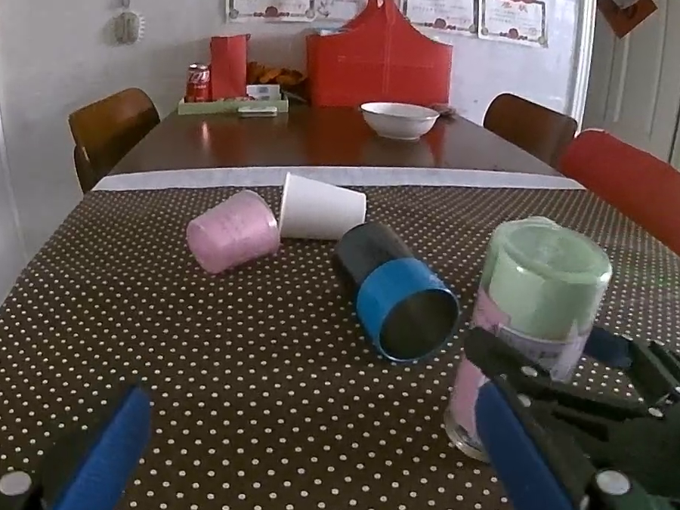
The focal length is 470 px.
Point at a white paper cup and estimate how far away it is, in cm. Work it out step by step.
Location: (321, 211)
Endpoints: (281, 204), (365, 213)
Size in pixels = √((365 − 281)² + (213 − 204)²) = 84 px
Real size ≈ 9.0 cm
Distance from the camera = focal length × real size / size in pixels = 470 × 9.0 / 84 = 50.4 cm
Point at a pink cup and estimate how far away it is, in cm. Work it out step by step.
Location: (237, 232)
Endpoints: (194, 253), (273, 213)
Size in pixels = √((273 − 194)² + (253 − 213)²) = 89 px
Real size ≈ 8.6 cm
Distance from the camera = focal length × real size / size in pixels = 470 × 8.6 / 89 = 45.4 cm
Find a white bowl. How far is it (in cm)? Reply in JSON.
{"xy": [392, 119], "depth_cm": 92.5}
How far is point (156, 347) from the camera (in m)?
0.35
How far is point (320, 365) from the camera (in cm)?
33.6
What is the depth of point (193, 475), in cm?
24.5
